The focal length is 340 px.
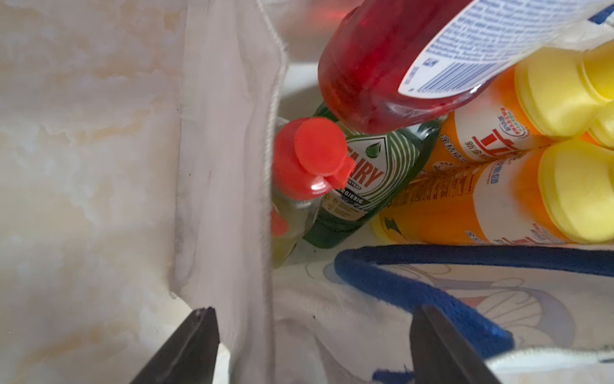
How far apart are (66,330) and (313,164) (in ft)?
0.793

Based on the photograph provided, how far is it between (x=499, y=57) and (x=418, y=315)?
8.4 cm

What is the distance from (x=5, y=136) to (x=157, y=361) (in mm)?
266

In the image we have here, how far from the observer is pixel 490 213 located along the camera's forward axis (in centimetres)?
21.5

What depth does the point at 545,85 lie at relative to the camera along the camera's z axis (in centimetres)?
18.0

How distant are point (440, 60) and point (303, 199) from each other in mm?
67

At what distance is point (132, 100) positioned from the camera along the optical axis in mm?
283

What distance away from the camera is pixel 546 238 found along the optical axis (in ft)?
0.643

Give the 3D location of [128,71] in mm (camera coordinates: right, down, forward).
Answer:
(-158, -101, 284)

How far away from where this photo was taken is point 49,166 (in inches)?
10.13

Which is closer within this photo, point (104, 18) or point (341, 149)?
point (341, 149)

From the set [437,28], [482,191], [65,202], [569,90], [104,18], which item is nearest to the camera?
[437,28]

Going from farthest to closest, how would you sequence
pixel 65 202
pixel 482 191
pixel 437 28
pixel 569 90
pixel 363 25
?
pixel 65 202 → pixel 482 191 → pixel 569 90 → pixel 363 25 → pixel 437 28

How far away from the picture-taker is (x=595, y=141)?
0.210m

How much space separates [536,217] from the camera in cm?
19.1

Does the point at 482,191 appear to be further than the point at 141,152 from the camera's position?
No

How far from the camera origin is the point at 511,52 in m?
0.109

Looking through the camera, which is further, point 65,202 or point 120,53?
point 120,53

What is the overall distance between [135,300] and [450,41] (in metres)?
0.274

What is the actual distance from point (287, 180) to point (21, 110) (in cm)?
25.6

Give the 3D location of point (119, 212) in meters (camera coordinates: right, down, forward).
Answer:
(-0.149, 0.013, 0.272)

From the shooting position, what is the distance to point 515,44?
104mm

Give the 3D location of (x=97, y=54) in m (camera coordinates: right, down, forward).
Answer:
(-0.181, -0.112, 0.276)
